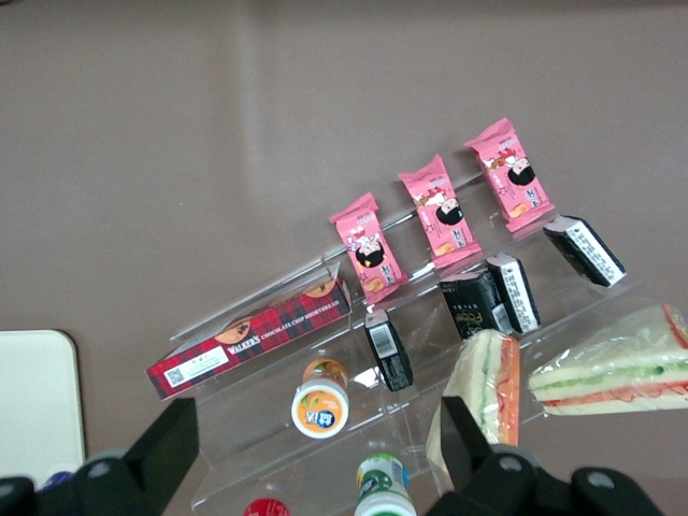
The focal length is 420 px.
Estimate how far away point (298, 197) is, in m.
0.55
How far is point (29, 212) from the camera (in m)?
0.56
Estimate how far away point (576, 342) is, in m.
0.40
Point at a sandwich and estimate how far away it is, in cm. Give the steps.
Pixel: (629, 368)
Endpoints: (606, 328), (611, 412)
Apparent span = sqrt((611 - 606)^2 + (412 - 328)^2) = 84 px
Real span ≈ 7.3 cm
Distance from the camera = focal length * real span / apparent span = 420 * 7.3 / 84 = 36.5 cm
